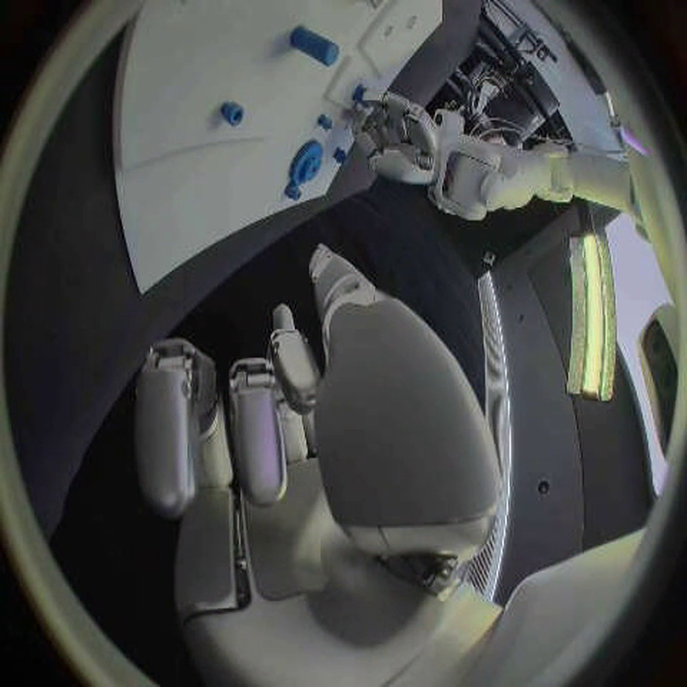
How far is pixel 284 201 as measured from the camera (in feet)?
0.913

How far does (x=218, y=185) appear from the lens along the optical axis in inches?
5.65

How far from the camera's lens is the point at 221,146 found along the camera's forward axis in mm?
114

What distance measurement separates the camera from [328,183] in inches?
14.62

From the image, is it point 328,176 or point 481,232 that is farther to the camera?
point 481,232

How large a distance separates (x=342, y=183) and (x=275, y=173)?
0.317 metres

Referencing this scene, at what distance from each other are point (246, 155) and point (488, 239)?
305.9 cm

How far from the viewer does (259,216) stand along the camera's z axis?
0.823 feet

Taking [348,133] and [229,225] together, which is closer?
[229,225]

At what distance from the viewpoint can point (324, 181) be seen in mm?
343

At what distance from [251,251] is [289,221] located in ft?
0.348

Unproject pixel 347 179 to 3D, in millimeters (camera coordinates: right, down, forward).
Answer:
(25, -357, 456)

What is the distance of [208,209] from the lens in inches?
6.05

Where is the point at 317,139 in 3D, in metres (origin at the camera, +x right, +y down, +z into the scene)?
(-0.030, -0.235, 0.219)

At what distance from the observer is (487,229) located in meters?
2.006

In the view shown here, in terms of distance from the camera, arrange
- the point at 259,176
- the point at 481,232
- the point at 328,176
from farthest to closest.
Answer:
1. the point at 481,232
2. the point at 328,176
3. the point at 259,176

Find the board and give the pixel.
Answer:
[186,129]

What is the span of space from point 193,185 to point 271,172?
0.362ft
